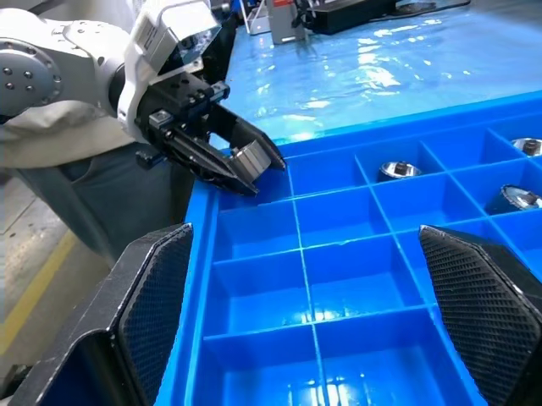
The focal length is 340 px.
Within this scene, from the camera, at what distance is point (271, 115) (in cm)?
45.1

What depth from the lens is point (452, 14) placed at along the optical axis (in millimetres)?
693

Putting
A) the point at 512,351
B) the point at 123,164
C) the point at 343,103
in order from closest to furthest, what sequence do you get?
1. the point at 512,351
2. the point at 343,103
3. the point at 123,164

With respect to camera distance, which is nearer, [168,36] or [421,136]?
[168,36]

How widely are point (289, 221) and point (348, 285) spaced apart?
0.198ft

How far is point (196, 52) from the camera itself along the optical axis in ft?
0.752

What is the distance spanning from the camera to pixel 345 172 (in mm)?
265

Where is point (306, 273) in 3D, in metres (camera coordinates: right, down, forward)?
(0.022, 0.038, 0.186)

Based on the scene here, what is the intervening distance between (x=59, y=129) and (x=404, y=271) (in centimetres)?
48.3

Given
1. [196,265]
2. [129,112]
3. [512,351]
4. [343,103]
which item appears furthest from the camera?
[343,103]

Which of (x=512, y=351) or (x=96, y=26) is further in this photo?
(x=96, y=26)

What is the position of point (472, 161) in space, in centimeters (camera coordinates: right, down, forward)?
(16.2, -3.5, 25.9)

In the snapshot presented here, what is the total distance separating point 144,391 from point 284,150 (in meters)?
0.216

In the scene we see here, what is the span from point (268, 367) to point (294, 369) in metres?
0.013

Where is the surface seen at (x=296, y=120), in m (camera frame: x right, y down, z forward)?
(0.039, -0.109, 0.425)

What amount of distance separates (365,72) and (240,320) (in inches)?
17.91

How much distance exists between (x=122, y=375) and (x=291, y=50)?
730 mm

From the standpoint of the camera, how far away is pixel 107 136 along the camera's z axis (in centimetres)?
49.8

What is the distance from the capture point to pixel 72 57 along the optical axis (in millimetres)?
256

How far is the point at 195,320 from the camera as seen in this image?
163 mm

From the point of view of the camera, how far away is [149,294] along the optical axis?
0.228ft

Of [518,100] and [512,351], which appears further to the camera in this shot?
[518,100]

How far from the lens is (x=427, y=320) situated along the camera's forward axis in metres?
0.156
